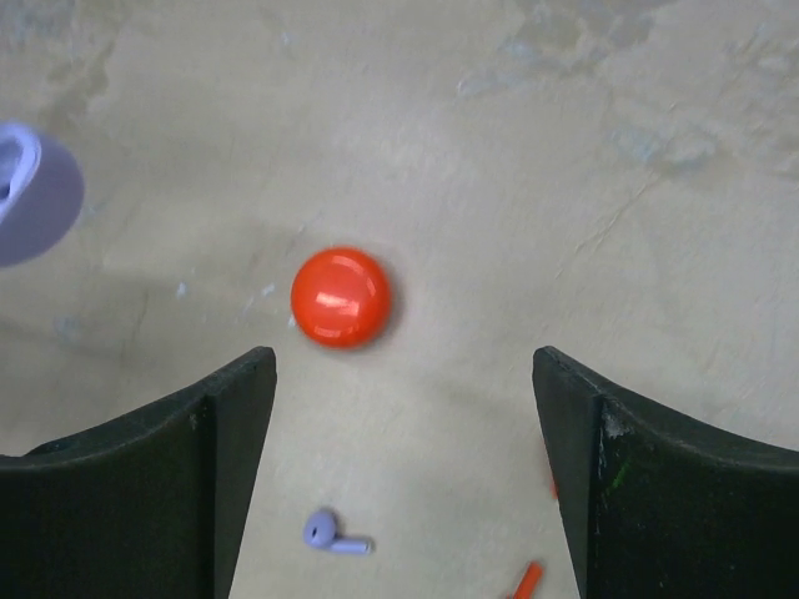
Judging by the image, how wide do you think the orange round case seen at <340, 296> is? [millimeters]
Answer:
48 millimeters
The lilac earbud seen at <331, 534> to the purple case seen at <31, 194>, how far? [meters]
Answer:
0.182 meters
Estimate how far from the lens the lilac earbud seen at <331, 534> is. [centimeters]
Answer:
23.0 centimeters
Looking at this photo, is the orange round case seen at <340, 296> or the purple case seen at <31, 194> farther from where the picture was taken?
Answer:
The orange round case
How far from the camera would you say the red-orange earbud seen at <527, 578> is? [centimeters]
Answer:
20.9 centimeters
